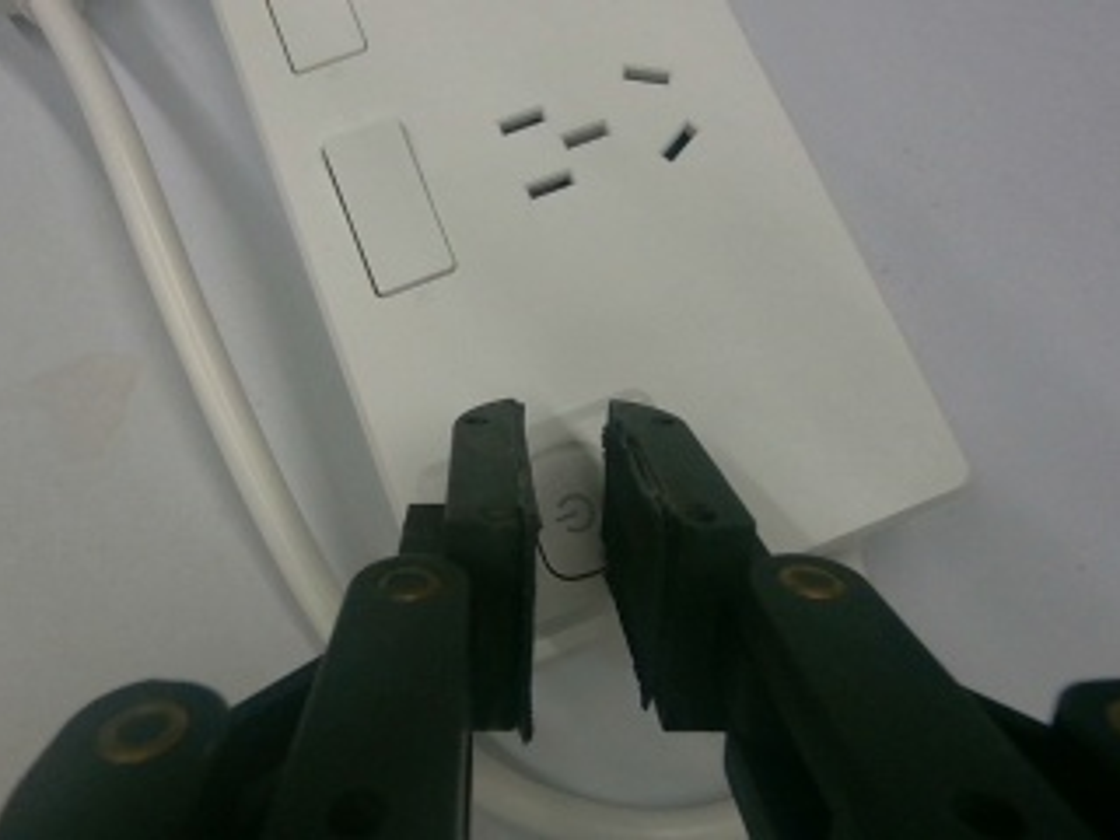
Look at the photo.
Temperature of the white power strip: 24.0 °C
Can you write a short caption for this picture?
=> A dark gripper reaches over the power button of a white power strip.
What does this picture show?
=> It shows a white power strip with a cable lying on a pale surface, with the two dark jaws of a gripper on either side of its power button.
Tell which is farther away: the rectangular switch at [386, 208] or the round power button at [568, 512].
=> the rectangular switch
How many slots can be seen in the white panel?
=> Five slots
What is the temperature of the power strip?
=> The power strip is at 24.0 °C.
What distance separates the rectangular switch at [386, 208] from the strip at [596, 243], in centimetres?
=> approximately 3.5cm
How wide should I open the fingers to get around the rectangular switch at [386, 208], in centimetres?
=> approximately 1.4cm
